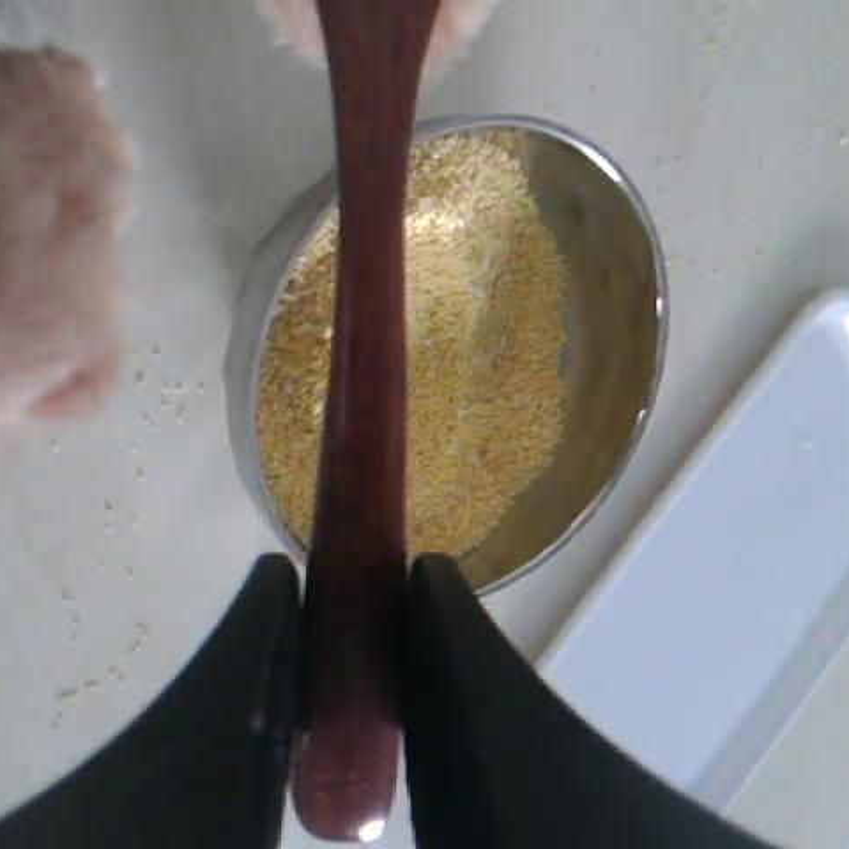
For the fingertips to meet the steel bowl at x=589, y=202, what sideways, vertical and forward/back shift is required?
(1) left: 0.07 metres; up: 0.03 metres; forward: 0.15 metres
(2) right: 0.07 metres; up: 0.03 metres; forward: 0.15 metres
(3) right: 0.07 metres; down: 0.03 metres; forward: 0.15 metres
(4) left: 0.07 metres; down: 0.03 metres; forward: 0.15 metres
Answer:
(2)
I need the distance between the fingertips and the wooden spoon at x=377, y=39.
(1) 0.04 metres
(2) 0.13 metres
(3) 0.03 metres
(4) 0.08 metres
Answer:
(4)
